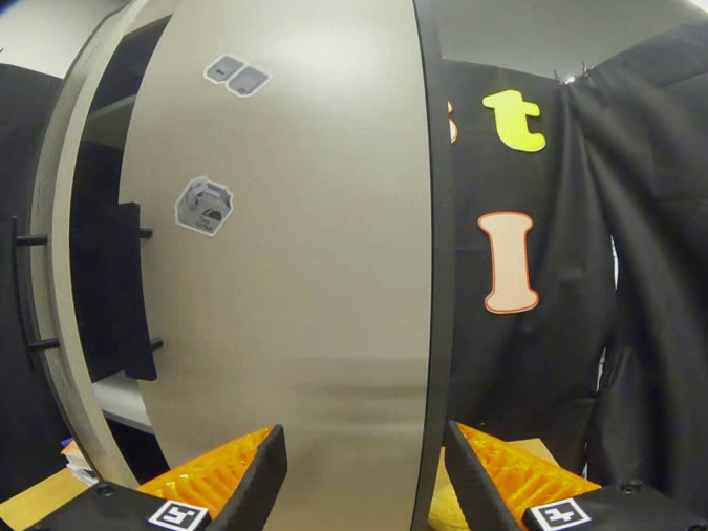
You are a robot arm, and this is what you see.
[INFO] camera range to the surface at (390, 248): 22.4 centimeters
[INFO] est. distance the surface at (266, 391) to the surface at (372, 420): 8.6 centimeters
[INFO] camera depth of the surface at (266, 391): 22.5 centimeters
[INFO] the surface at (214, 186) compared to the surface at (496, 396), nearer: the surface at (214, 186)
